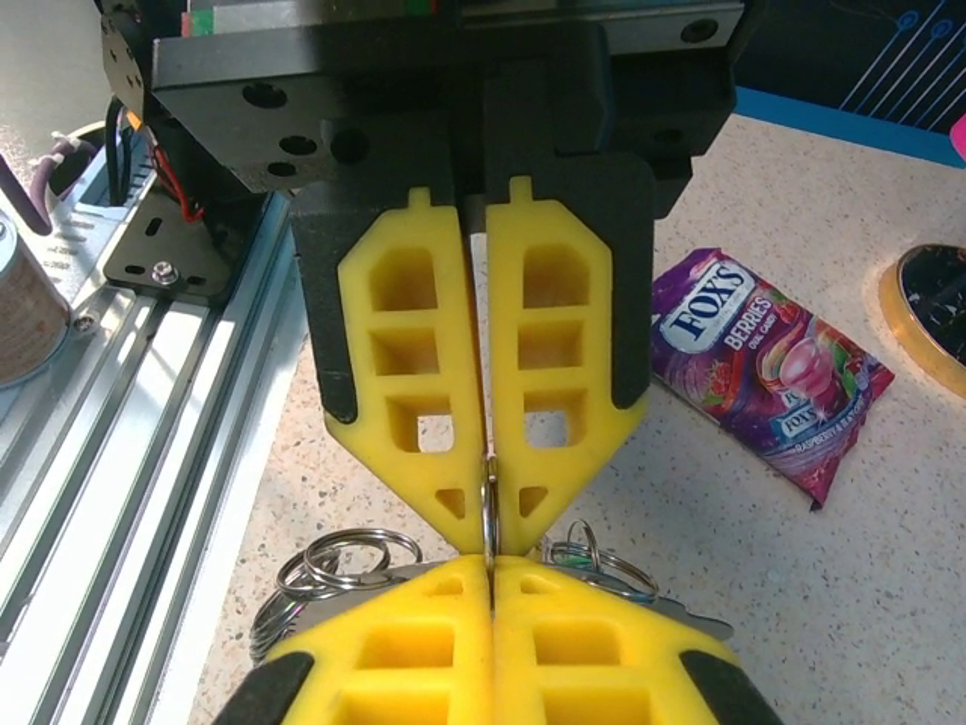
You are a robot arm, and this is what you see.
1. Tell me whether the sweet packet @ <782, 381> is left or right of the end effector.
right
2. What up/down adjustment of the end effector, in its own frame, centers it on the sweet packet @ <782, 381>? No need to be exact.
9cm down
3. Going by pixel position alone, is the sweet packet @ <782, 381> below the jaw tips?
no
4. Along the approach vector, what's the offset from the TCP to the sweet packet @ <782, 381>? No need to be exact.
25cm
